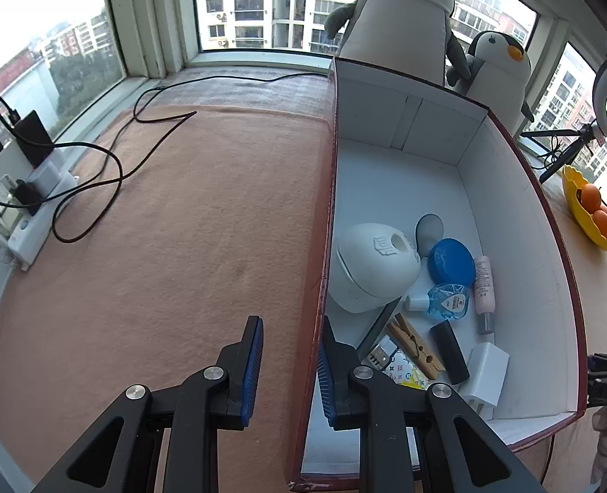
farther from camera: the spot at (77, 153) or the spot at (448, 262)?
Answer: the spot at (77, 153)
farther from camera: the spot at (401, 82) or the spot at (104, 331)?
Answer: the spot at (401, 82)
farther from camera: the spot at (491, 258) or the spot at (87, 404)?
Answer: the spot at (491, 258)
Looking at this photo, what's the depth of the spot at (479, 134)?
Answer: roughly 23.8 centimeters
Please give distance of the spot at (87, 404) from the spot at (77, 153).
Answer: roughly 33.8 centimeters
Give the 3D distance separating the spot at (491, 258) and the spot at (448, 262).
Answer: roughly 6.9 centimeters
